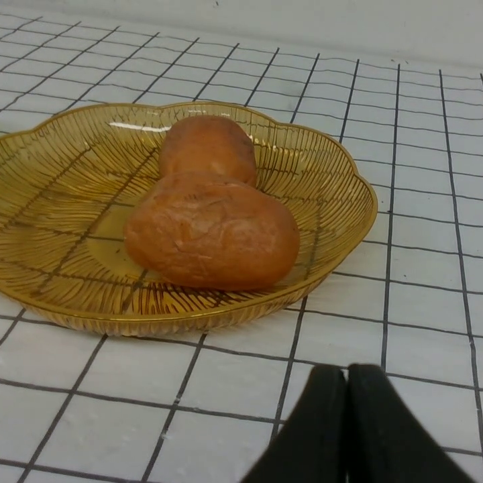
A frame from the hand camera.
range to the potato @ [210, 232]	0.317 metres.
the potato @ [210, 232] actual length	0.092 metres.
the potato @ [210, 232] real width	0.064 metres.
